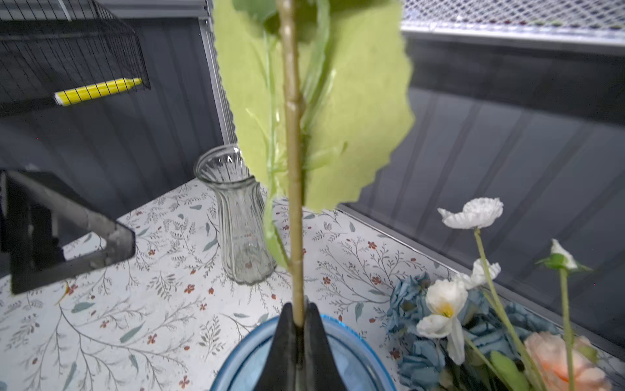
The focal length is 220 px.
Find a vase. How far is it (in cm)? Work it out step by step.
Pixel: (248, 262)
Edge pixels: (217, 147), (258, 282)
Apparent size = sqrt((258 - 217)**2 + (282 - 147)**2) = 141 px
Real size ~ 21.8 cm
Distance from the camera = focal length * real size / apparent size = 220 * 21.8 / 141 = 34.0 cm
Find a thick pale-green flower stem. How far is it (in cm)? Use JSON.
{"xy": [537, 379], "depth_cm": 20.0}
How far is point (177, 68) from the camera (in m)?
0.552
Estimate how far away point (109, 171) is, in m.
0.516
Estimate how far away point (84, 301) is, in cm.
37.0
